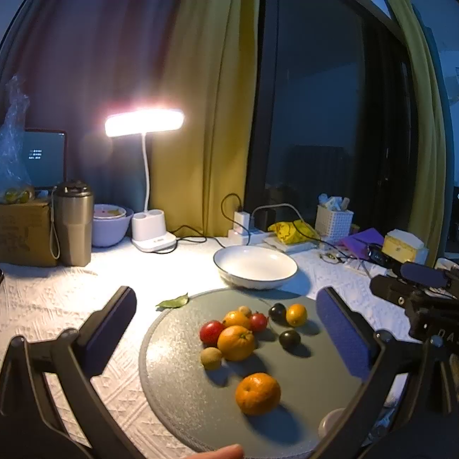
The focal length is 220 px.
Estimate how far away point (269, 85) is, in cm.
60.3
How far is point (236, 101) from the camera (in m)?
0.502
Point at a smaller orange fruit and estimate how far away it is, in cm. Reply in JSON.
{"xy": [295, 316], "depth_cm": 28.2}
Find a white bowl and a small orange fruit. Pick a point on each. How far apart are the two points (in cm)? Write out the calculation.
White bowl: at (248, 267), depth ≈ 46.7 cm
Small orange fruit: at (258, 392), depth ≈ 14.9 cm
Difference across the image ≈ 6.4 cm
Depth difference = 46.7 − 14.9 = 31.8 cm
Distance = √(difference across the image² + depth difference²) = √(6.4² + 31.8²) = 32.4 cm
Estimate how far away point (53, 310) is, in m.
0.235
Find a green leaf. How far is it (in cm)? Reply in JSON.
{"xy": [182, 300], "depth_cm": 33.3}
